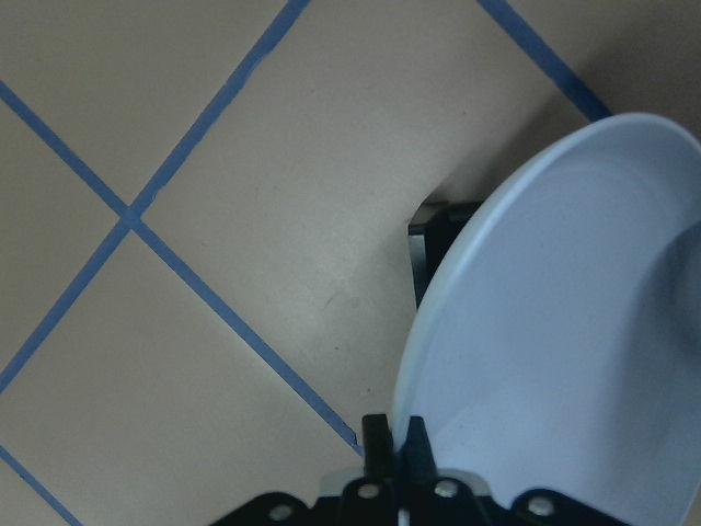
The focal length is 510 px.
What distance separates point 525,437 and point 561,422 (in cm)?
2.2

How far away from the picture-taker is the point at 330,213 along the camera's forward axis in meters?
0.297

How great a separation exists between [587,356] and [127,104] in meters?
0.290

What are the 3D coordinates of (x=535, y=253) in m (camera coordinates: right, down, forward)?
(0.073, -0.005, 0.204)

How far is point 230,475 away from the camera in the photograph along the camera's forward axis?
357mm

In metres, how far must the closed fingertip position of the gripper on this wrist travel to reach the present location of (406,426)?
0.016

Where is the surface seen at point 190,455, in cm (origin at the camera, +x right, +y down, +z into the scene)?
(-11.6, 13.5, 35.9)

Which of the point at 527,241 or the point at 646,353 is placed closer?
the point at 527,241

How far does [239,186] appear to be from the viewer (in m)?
0.304

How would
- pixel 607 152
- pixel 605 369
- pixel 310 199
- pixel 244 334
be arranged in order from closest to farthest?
1. pixel 607 152
2. pixel 605 369
3. pixel 310 199
4. pixel 244 334

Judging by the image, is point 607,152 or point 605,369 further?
point 605,369

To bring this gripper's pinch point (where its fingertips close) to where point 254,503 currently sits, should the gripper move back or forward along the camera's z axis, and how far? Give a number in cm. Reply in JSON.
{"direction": "back", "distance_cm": 5.2}

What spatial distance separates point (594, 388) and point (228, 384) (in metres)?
0.222

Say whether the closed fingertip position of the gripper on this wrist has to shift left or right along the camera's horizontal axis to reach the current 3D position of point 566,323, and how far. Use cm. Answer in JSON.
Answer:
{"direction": "right", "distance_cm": 8.1}

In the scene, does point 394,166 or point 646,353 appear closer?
point 646,353

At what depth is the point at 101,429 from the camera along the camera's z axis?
0.370m

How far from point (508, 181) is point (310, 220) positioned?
146mm

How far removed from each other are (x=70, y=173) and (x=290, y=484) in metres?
0.252

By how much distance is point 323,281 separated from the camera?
30.8cm

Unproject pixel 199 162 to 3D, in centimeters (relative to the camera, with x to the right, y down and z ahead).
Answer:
(-9.2, -6.2, 30.6)

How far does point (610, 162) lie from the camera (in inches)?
7.95

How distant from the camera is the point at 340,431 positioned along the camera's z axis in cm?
33.0

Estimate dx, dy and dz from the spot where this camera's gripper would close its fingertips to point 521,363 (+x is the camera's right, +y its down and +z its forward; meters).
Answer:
(0.060, -0.016, 0.057)

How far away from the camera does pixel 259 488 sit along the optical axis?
0.354 m

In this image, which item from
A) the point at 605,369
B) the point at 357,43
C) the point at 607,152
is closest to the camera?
the point at 607,152

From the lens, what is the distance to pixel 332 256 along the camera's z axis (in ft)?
0.994

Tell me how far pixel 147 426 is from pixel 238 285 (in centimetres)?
13.2
